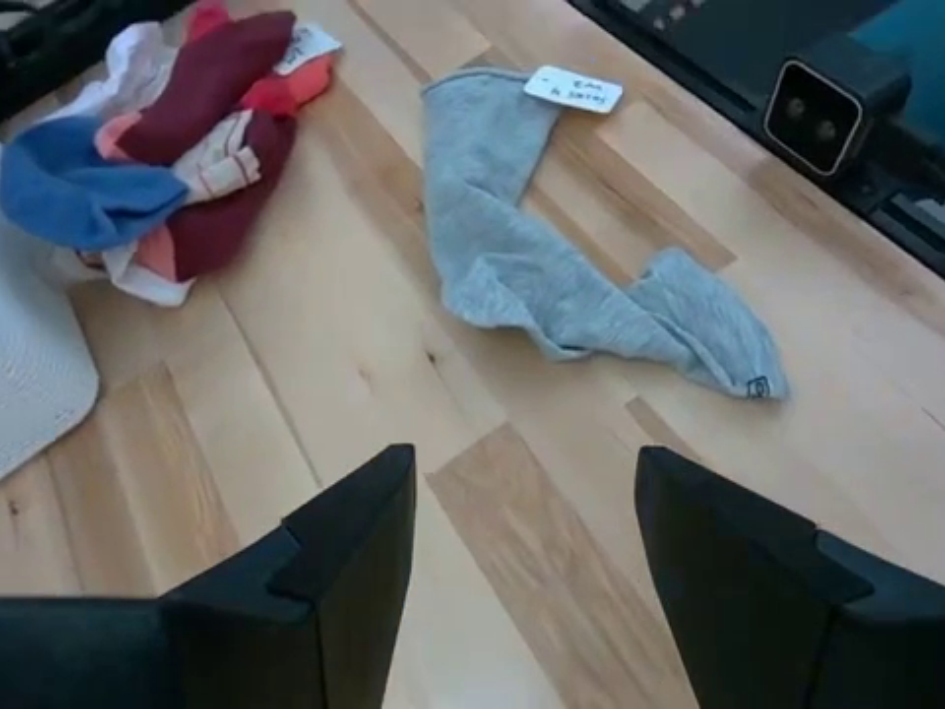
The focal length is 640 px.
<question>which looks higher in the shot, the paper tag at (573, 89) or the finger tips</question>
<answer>The paper tag at (573, 89).</answer>
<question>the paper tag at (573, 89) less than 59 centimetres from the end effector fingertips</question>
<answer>Yep.</answer>
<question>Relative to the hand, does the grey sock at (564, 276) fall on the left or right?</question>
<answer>Right.</answer>
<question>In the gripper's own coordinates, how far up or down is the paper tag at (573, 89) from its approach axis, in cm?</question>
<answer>8 centimetres up.</answer>
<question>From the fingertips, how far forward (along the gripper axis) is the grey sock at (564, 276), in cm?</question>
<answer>~19 centimetres.</answer>
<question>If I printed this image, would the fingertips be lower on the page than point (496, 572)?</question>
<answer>Nope.</answer>
